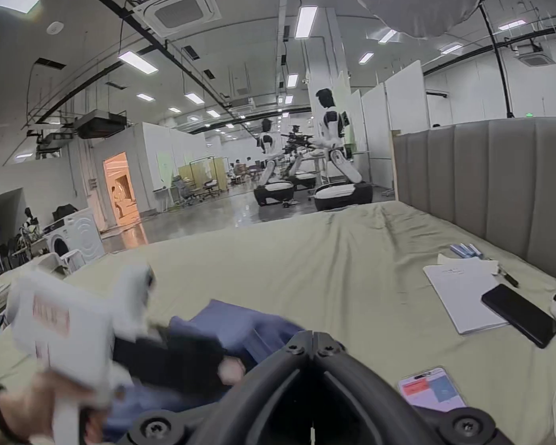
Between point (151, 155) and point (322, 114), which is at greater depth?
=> point (151, 155)
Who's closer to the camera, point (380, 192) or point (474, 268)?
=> point (474, 268)
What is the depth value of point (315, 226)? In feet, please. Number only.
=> 3.0
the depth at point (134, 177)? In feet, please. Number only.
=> 22.0
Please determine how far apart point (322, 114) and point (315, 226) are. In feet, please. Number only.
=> 6.5
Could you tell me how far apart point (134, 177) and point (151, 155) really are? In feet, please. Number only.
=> 3.0
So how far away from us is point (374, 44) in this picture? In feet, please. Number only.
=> 19.6
